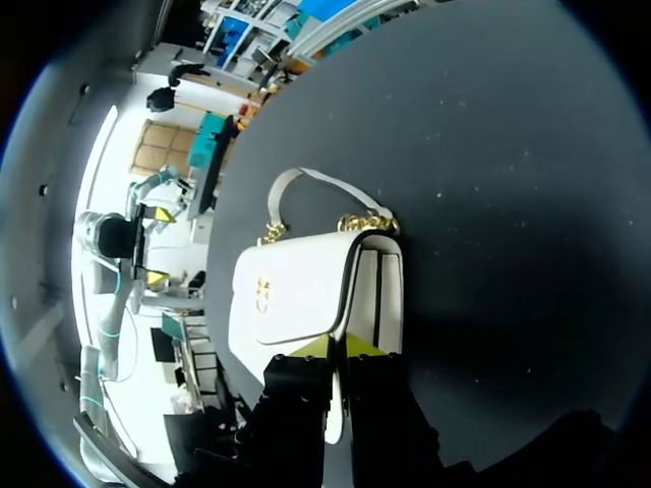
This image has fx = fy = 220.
<question>In three-dimensional space, how far apart are the point at (268, 111) and the point at (400, 96)? Answer in meters.</question>
<answer>0.419</answer>
<question>Work out how far the point at (312, 214) is from the camera's viewpoint. Answer in meters.</question>
<answer>0.227</answer>
<question>Give the depth of the point at (231, 190) relative to the camera. Answer in meters.</question>
<answer>0.515</answer>
<question>In three-dimensional space, how far apart are the point at (231, 190) and the point at (190, 240)? Answer in meters.</question>
<answer>2.526</answer>
<question>Which is more close to camera, the point at (469, 235) or the point at (400, 96)?</question>
<answer>point at (469, 235)</answer>
